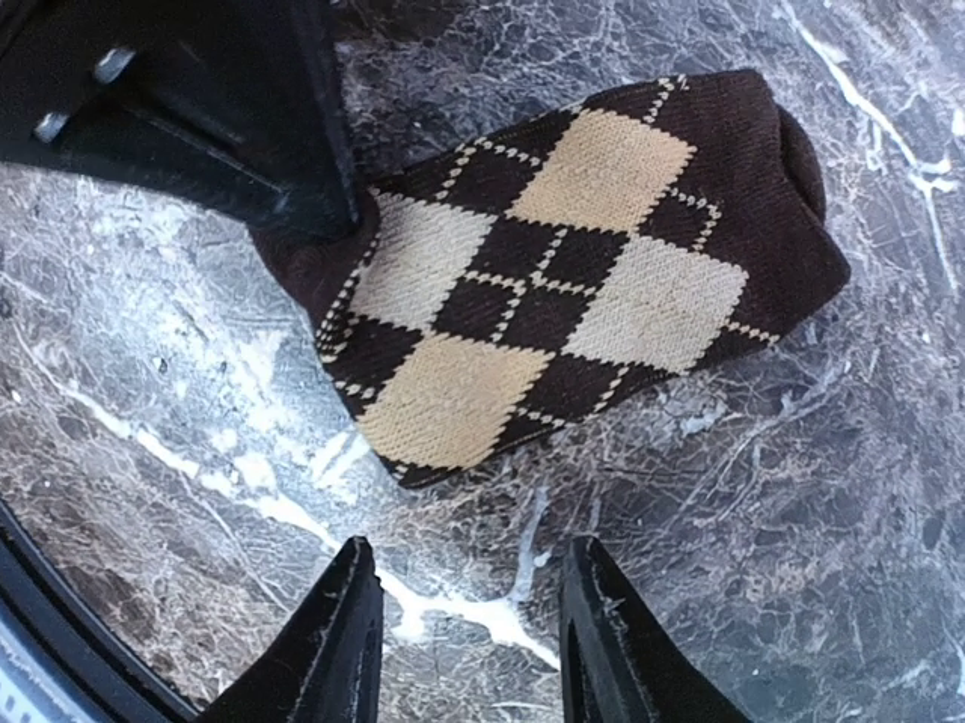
[request] Grasp planning: width of the dark brown argyle sock?
[reply] 75mm.
[request] Quick one: depth of the dark brown argyle sock?
[reply] 124mm.
